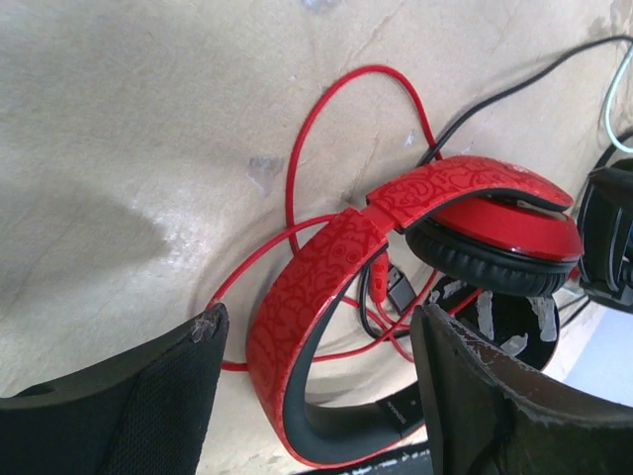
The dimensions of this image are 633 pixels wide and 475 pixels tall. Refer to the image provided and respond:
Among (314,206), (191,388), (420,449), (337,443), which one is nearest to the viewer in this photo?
(191,388)

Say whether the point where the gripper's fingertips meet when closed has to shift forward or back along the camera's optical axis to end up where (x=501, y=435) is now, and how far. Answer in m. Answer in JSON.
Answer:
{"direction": "back", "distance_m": 0.077}

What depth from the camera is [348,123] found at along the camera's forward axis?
190 millimetres

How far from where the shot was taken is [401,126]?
0.691 ft

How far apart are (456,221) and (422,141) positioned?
56 mm

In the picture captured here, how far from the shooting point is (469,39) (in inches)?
8.44

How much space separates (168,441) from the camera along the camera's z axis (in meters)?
0.099

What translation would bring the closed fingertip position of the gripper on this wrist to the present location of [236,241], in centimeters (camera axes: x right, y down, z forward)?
(-3.8, -2.5, 3.3)

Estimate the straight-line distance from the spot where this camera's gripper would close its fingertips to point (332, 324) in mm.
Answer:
98

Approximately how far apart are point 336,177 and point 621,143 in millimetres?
364

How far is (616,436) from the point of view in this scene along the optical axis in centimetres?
4.2

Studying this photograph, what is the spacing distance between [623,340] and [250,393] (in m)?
0.766

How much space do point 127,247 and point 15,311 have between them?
3.7 cm

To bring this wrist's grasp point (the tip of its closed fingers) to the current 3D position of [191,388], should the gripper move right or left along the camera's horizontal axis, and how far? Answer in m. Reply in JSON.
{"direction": "left", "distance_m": 0.037}

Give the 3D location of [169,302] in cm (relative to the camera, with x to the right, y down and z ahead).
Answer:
(-5.8, 2.6, 17.4)

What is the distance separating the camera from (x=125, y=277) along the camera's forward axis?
159 mm

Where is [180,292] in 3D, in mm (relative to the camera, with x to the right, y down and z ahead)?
(-54, 22, 175)

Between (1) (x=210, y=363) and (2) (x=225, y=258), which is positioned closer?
(1) (x=210, y=363)

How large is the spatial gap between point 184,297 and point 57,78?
8.9 centimetres

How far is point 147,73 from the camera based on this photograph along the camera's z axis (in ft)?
0.443

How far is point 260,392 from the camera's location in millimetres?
191

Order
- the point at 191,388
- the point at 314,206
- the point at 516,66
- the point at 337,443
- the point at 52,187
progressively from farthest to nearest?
the point at 516,66
the point at 337,443
the point at 314,206
the point at 52,187
the point at 191,388

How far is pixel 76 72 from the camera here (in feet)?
0.409

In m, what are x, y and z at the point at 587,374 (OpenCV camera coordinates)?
(0.500, 0.253, 0.736)

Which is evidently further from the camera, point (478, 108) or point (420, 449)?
point (420, 449)

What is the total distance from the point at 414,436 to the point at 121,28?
1.302ft

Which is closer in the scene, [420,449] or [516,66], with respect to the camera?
[516,66]
